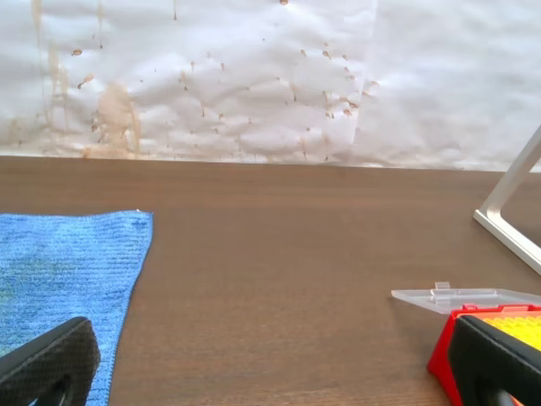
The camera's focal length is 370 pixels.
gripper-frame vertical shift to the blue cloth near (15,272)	Down: 14 centimeters.
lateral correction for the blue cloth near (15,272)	Left.
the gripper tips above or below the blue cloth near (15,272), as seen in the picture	Below.
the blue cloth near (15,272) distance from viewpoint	34 centimeters.
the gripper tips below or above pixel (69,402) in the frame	Above.
